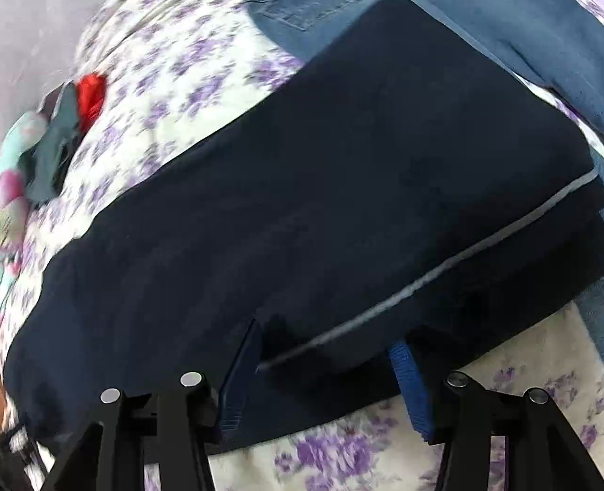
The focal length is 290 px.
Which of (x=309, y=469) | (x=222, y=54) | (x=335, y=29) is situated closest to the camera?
(x=309, y=469)

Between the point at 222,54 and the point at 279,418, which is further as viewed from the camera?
the point at 222,54

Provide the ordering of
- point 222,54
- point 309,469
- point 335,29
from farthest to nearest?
point 222,54, point 335,29, point 309,469

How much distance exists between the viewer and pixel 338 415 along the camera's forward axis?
0.115 meters

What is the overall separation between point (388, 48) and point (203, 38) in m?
0.252

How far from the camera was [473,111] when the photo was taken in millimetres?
103

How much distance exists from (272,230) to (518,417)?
0.125 m

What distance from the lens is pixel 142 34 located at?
0.349 m

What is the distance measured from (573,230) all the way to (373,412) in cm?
12.0

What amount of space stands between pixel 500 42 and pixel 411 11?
2.37 inches

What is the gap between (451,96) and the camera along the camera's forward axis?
10.9 cm

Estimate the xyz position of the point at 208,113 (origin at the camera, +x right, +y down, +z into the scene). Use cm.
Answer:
(-7.6, -10.5, 20.6)

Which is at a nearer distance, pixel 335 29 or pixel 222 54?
pixel 335 29

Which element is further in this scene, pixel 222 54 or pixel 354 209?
pixel 222 54

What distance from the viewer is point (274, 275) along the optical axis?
5.19 inches

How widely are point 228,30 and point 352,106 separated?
0.224 metres

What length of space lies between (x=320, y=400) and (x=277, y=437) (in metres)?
0.034

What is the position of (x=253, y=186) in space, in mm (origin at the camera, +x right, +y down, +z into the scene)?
(-26, -31, 151)

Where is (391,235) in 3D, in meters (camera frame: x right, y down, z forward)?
(0.037, -0.004, 0.116)

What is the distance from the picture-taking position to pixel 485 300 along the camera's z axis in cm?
9.6

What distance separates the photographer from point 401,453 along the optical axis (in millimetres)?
100

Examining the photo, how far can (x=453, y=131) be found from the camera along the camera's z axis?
10.8 centimetres

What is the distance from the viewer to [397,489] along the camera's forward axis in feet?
0.308
